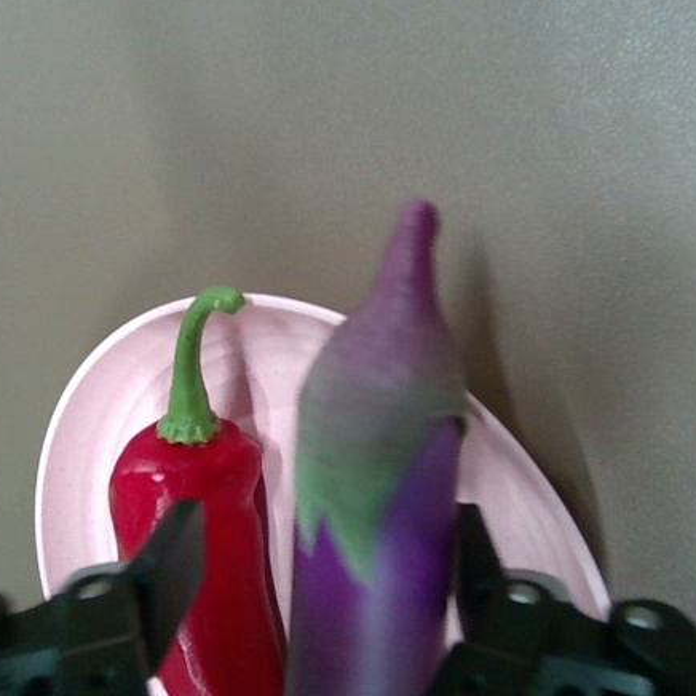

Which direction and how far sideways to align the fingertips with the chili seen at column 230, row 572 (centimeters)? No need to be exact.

Left by 3 centimeters

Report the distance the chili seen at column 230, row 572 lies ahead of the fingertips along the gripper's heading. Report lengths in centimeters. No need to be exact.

2 centimeters

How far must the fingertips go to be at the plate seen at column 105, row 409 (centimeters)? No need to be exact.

9 centimeters

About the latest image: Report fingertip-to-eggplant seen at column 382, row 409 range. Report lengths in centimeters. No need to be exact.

7 centimeters

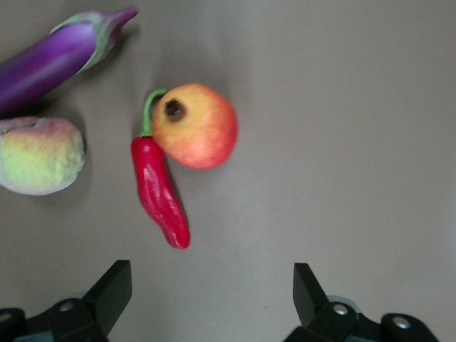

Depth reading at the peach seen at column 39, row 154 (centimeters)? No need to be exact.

23 centimeters

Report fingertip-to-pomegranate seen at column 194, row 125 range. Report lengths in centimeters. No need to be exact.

12 centimeters

